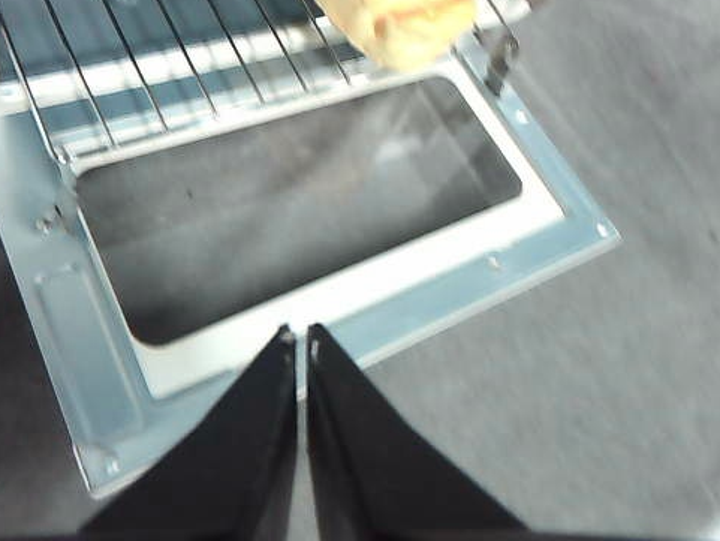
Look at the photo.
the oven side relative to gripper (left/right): Left
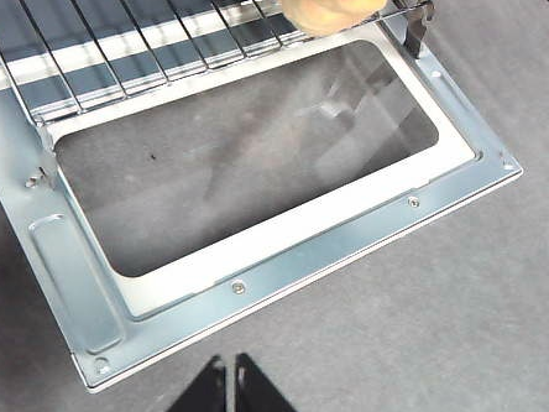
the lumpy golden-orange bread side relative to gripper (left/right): Right
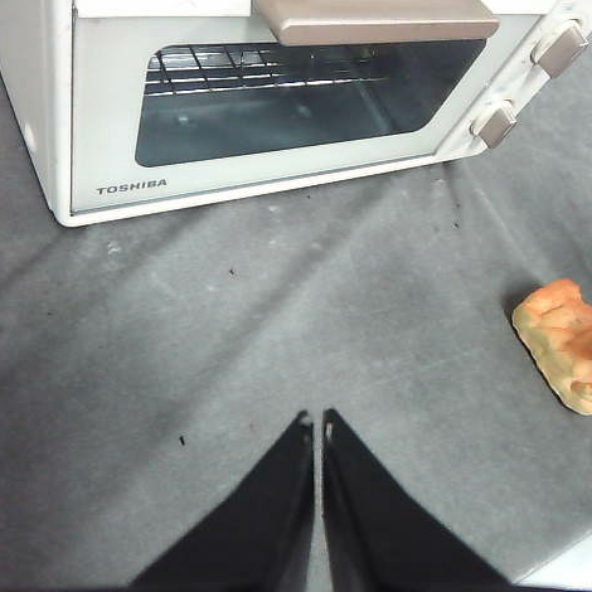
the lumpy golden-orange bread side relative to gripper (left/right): Right
